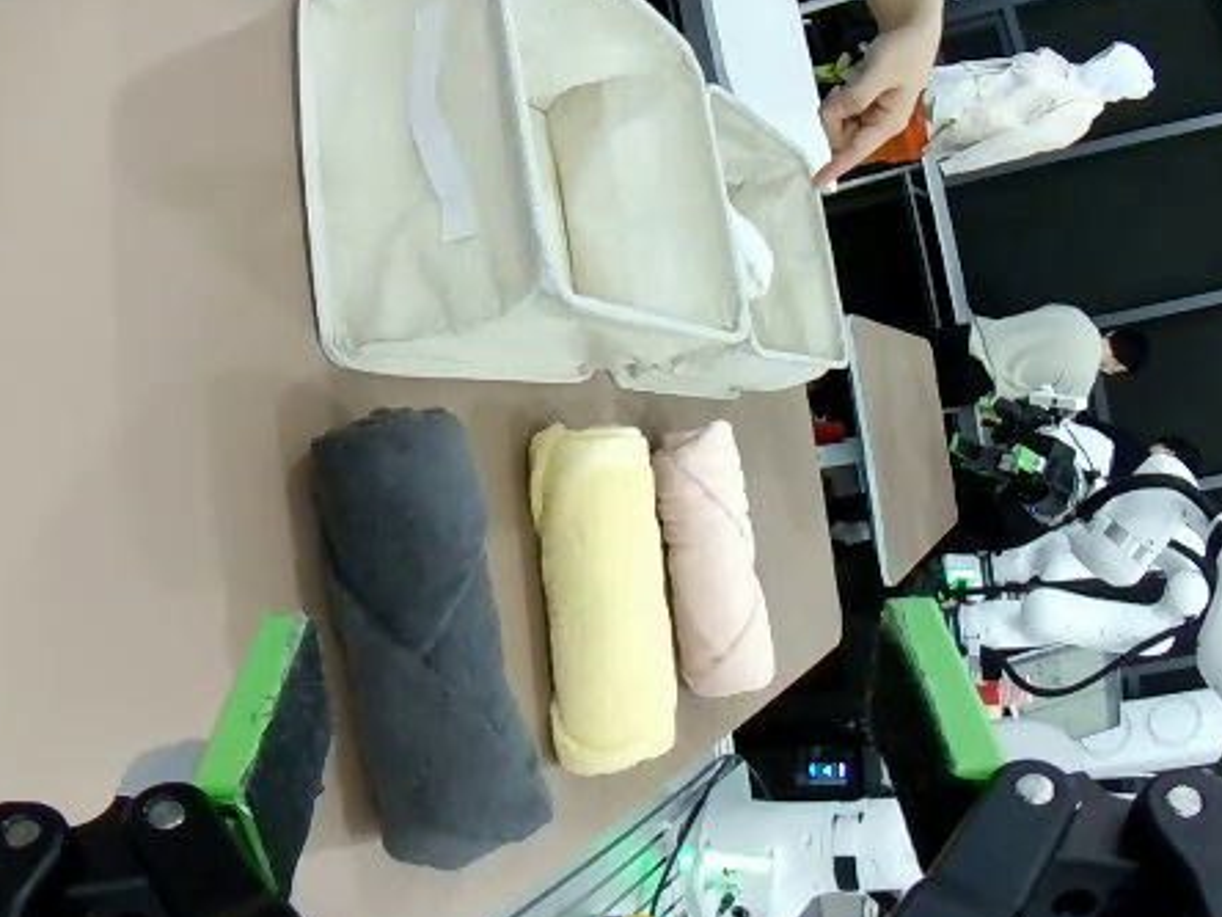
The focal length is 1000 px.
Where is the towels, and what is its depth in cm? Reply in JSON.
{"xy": [427, 629], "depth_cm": 42.0}
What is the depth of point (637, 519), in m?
0.607
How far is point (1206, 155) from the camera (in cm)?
388.9
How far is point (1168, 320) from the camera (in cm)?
396.8
